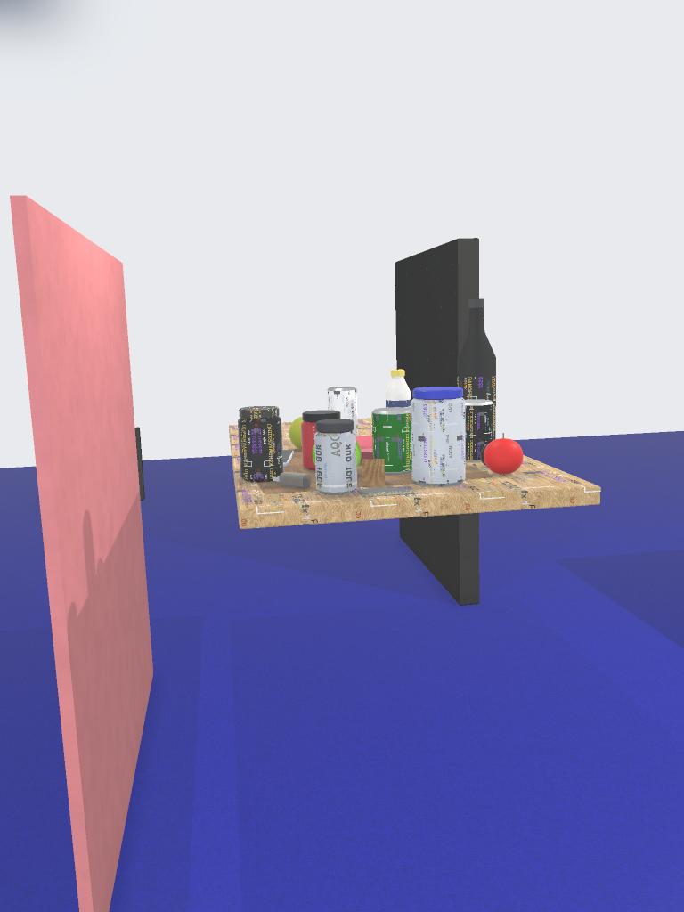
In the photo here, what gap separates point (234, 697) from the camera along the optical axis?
2034mm

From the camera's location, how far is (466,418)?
1.422 metres

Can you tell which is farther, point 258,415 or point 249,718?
point 249,718

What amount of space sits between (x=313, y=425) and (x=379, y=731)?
864 millimetres

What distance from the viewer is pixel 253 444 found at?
4.229 ft

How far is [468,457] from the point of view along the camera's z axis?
1.432 metres

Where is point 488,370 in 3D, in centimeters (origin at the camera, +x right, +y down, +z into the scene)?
(28.8, -16.9, 151.8)

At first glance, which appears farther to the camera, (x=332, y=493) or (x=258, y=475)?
(x=258, y=475)

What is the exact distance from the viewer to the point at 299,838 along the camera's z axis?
1.467m

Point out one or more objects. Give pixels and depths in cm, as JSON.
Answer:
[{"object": "jar", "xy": [336, 457], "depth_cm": 117.1}]

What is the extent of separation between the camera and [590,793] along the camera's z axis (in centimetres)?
157.7

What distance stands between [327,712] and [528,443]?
449.0 centimetres

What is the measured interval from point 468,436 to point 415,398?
9.22 inches

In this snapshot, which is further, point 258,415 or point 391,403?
point 391,403

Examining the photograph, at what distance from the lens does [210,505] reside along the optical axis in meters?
4.272

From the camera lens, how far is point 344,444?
3.842ft

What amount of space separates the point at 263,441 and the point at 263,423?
3.0cm

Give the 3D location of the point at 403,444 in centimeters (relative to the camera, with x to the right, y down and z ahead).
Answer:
(10.5, -1.9, 132.8)
